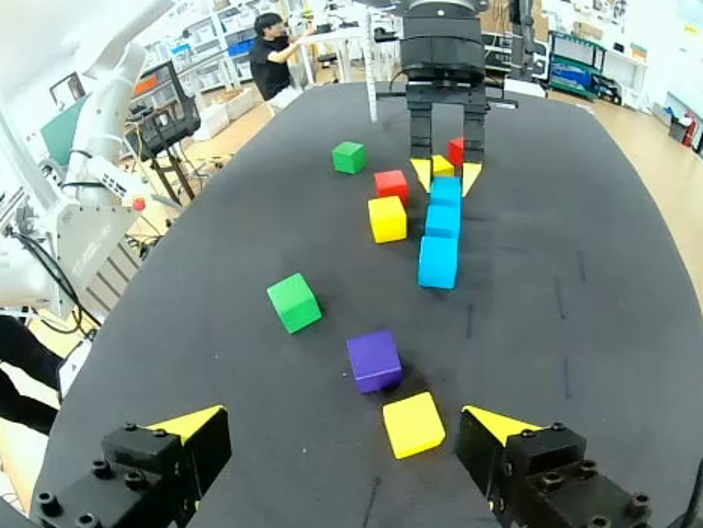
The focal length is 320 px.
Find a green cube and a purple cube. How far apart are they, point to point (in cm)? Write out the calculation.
Green cube: at (296, 306), depth ≈ 23.5 cm
Purple cube: at (377, 370), depth ≈ 19.5 cm
Gap in the image plane ≈ 7.0 cm
Depth gap = 23.5 − 19.5 = 4.0 cm
Distance = √(gap in the image plane² + depth gap²) = √(7.0² + 4.0²) = 8.1 cm
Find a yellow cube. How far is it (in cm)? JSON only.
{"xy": [414, 424], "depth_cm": 17.1}
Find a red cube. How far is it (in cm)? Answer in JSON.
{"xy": [391, 183], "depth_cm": 30.9}
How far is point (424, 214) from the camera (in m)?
0.319
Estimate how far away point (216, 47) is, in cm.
307.9
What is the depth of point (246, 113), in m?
2.778
